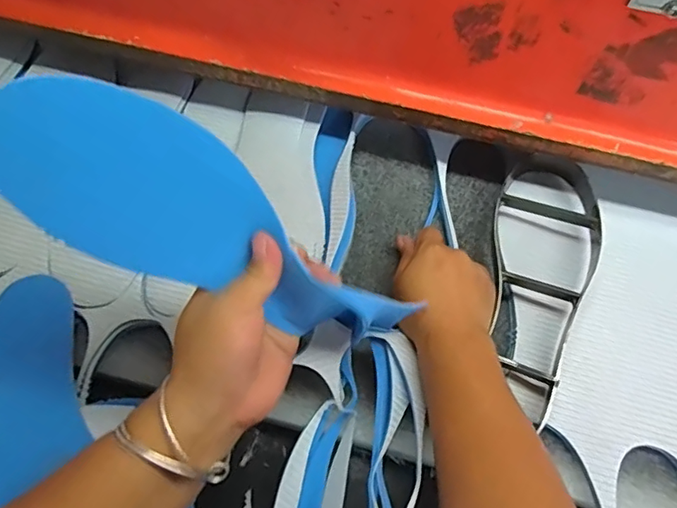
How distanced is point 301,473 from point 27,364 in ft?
0.790

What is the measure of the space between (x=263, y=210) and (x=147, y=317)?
0.655ft

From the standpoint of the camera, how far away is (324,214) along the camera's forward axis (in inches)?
18.99

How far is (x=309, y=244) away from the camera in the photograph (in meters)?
0.467

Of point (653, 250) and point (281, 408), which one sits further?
point (653, 250)

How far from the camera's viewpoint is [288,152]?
518mm

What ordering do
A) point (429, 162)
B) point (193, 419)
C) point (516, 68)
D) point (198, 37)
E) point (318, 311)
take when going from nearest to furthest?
point (193, 419) < point (318, 311) < point (516, 68) < point (198, 37) < point (429, 162)

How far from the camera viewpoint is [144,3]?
480 mm

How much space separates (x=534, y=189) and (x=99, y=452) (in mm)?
442

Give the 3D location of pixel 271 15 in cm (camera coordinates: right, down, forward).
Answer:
(-5.8, -20.9, 45.9)

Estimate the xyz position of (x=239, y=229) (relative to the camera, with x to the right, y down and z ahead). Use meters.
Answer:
(-0.061, -0.016, 0.335)

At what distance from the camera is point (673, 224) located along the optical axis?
0.508 m

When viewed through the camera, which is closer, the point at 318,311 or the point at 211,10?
the point at 318,311

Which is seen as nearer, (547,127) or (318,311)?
(318,311)

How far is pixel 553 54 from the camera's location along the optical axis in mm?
417

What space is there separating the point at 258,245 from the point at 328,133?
243mm

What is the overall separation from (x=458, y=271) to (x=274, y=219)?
17.2 centimetres

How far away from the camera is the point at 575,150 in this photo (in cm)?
46.9

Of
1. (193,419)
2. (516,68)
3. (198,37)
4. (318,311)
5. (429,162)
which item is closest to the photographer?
(193,419)

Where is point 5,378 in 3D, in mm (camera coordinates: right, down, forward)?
(-267, 99, 448)

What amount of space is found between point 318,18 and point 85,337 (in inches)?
13.17

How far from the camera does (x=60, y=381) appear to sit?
0.452m

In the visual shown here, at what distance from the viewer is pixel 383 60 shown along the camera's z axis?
0.467 m
